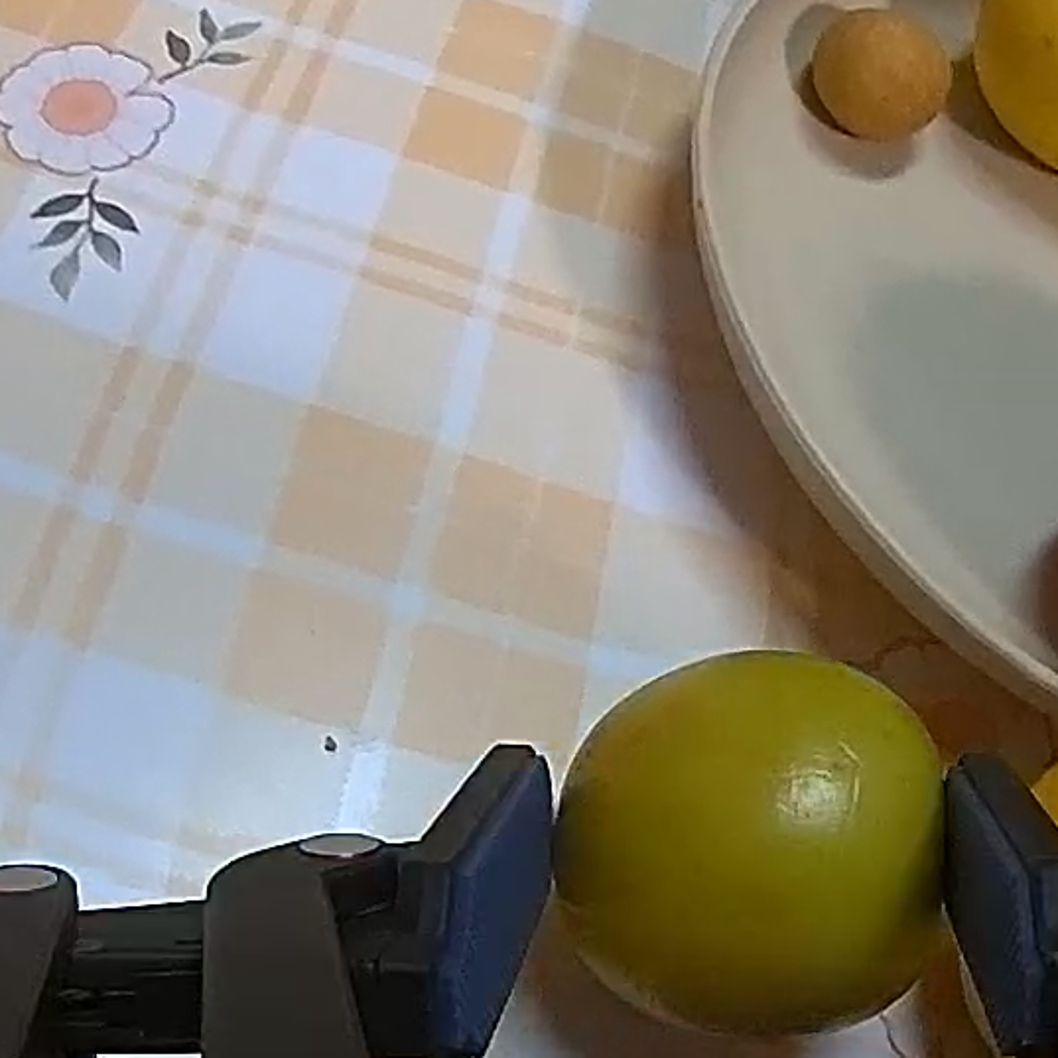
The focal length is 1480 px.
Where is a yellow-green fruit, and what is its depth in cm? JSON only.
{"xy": [751, 810], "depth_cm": 13.7}
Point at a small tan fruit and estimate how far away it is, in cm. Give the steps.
Location: (883, 73)
Opposite edges: (810, 73), (950, 73)
Span in the image = 950 - 810 = 140 px
Actual span ≈ 2.8 cm
Depth = focal length · actual span / span in the image = 1480 · 2.8 / 140 = 29.6 cm
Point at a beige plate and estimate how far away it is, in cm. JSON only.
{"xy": [948, 322], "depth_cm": 27.2}
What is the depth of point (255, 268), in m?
0.224
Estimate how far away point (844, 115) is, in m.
0.281
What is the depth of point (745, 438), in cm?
24.4
